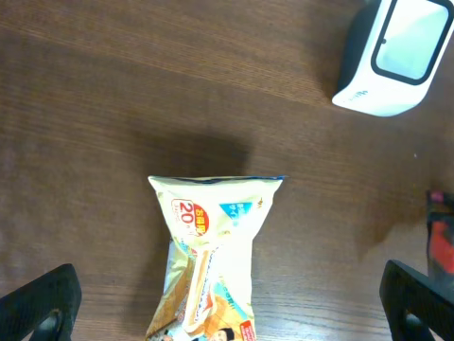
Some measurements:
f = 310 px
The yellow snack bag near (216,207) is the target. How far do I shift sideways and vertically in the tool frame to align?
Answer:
You'd move 1.5 cm to the left and 8.4 cm down.
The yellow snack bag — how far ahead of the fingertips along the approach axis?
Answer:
Estimated 17.0 cm.
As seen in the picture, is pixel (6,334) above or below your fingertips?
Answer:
Pixel (6,334) appears below the fingertips in the picture.
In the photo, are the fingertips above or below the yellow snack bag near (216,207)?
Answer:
The fingertips appear below the yellow snack bag near (216,207) in the photo.
